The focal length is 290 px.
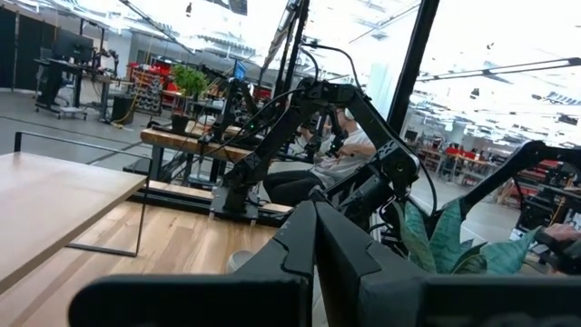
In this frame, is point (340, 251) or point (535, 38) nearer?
point (340, 251)

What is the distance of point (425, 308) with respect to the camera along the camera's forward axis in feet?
0.12

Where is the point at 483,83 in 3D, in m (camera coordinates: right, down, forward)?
(2.612, -1.142, 3.989)

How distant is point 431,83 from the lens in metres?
4.23

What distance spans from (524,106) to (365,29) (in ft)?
7.73

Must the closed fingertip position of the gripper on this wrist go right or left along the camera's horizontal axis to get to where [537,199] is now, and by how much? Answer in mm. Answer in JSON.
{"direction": "right", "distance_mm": 2767}

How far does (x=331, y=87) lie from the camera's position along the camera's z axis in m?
0.66

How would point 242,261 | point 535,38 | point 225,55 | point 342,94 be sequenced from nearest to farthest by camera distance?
point 242,261 → point 342,94 → point 535,38 → point 225,55

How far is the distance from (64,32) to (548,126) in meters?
6.93

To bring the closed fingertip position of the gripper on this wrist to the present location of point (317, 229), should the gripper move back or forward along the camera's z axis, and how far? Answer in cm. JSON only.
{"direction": "back", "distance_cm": 2.3}

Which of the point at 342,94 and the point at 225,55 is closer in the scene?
the point at 342,94

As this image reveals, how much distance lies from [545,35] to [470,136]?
144.0cm

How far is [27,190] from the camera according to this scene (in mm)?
353

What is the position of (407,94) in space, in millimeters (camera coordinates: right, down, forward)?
(297, -188, 760)

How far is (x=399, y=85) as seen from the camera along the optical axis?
2.492 feet

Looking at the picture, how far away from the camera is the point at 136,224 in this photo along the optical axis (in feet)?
2.07

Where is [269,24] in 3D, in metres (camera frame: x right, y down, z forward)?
(-0.348, -2.117, 4.355)

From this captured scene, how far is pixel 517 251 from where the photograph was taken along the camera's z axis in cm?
35.7

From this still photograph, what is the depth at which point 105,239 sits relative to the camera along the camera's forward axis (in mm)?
550

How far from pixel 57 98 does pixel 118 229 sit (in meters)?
5.26

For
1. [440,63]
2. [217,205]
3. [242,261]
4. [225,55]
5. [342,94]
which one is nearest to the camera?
[242,261]

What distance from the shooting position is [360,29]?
159.77 inches

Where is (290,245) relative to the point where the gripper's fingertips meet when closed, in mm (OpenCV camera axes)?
(-11, 0, -38)

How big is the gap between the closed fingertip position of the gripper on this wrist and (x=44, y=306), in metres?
0.45

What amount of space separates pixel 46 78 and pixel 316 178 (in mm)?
4764

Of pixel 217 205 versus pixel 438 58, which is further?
pixel 438 58

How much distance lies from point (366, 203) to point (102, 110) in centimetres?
527.2
